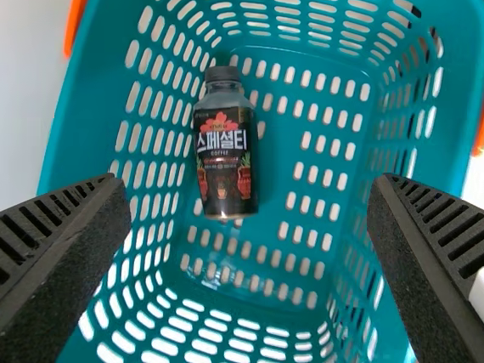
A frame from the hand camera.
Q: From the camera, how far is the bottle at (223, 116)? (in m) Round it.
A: Around 0.34 m.
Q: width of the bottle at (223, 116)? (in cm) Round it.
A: Around 7 cm.
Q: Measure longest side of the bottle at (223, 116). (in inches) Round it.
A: Around 6 in.
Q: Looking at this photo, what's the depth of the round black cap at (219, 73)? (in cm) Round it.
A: Around 36 cm.
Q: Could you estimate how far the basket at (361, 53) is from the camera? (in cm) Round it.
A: Around 36 cm.
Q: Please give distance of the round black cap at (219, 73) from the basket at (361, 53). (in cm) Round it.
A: Around 16 cm.
